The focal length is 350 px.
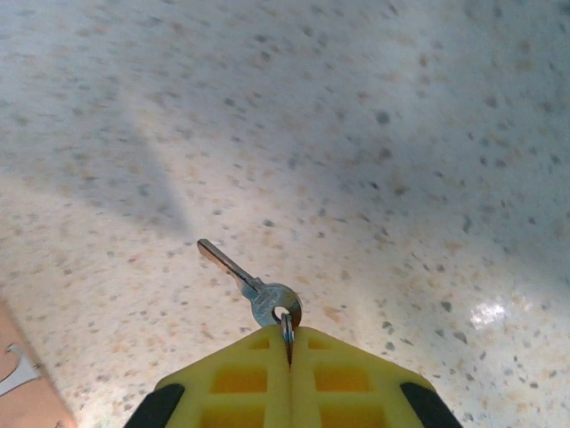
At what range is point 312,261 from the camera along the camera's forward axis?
10.9cm

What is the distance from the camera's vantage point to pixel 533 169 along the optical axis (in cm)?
9.1

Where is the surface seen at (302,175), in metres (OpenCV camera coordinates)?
(0.005, -0.013, 0.107)

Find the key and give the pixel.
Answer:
(248, 283)

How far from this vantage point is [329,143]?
0.340ft

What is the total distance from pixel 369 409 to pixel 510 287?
62 millimetres

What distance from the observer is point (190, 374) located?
0.221 feet

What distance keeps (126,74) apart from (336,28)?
0.071m

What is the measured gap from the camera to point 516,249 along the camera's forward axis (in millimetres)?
94

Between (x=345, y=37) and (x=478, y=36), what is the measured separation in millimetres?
35

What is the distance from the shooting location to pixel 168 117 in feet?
0.379

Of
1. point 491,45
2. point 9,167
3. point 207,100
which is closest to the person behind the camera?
point 491,45

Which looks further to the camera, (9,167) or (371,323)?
(9,167)

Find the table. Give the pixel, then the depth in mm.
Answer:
[356,106], 100 mm

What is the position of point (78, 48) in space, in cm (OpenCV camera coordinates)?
(-7.3, -5.9, 12.1)

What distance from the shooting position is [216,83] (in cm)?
11.0

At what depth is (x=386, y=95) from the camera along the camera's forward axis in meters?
0.098

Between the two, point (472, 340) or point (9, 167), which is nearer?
point (472, 340)

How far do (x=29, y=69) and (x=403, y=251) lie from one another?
146 millimetres
